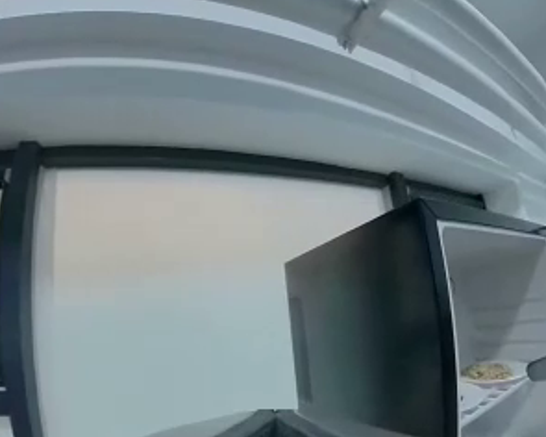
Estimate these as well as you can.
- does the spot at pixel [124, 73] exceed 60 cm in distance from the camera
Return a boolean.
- true
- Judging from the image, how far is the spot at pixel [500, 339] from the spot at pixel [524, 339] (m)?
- 0.052 m
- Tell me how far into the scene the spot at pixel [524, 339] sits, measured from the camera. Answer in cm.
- 40.3 cm
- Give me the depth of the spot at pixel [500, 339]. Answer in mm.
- 447 mm
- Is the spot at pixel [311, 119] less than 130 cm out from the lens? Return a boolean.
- true
